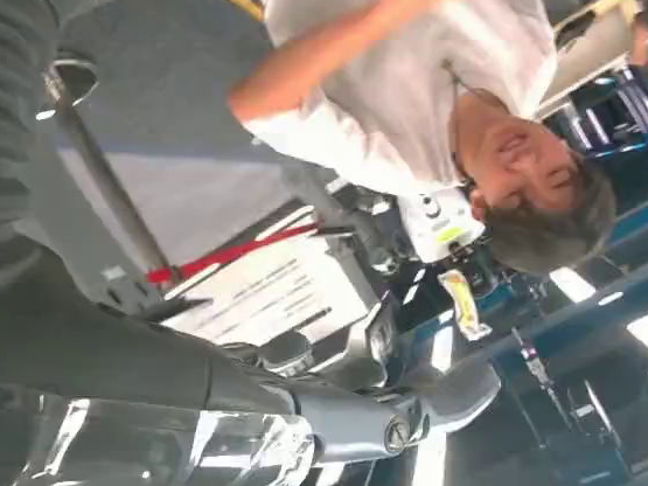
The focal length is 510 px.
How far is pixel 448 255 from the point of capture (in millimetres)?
2046

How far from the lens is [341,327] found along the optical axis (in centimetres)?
756.6

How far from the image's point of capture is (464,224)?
1996 mm

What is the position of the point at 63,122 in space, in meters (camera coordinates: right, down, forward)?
(-0.926, -0.433, 1.902)

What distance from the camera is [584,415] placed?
185.5 cm

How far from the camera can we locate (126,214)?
6.279 ft

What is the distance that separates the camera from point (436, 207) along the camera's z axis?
1.969 meters

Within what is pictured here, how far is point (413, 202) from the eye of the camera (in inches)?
77.45

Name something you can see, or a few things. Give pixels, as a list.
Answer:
- white shirt [425, 70]

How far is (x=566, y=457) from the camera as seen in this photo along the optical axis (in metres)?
1.853
